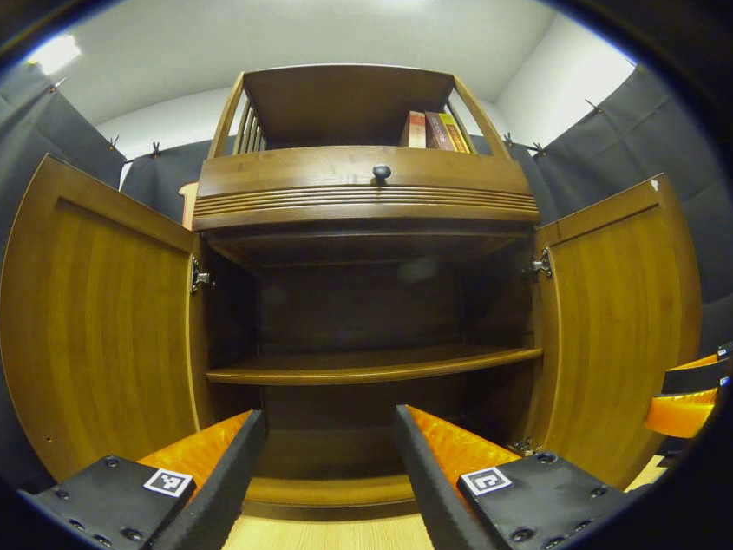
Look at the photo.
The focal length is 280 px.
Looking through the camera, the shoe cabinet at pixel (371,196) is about 38.9 cm away.
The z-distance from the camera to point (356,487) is 38.7 cm.
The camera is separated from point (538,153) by 116.0 cm.
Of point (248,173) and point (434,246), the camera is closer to point (248,173).
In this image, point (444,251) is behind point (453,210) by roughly 14.5 cm.
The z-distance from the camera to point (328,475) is 43.1 cm.
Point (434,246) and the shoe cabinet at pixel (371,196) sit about 16.8 cm from each other.
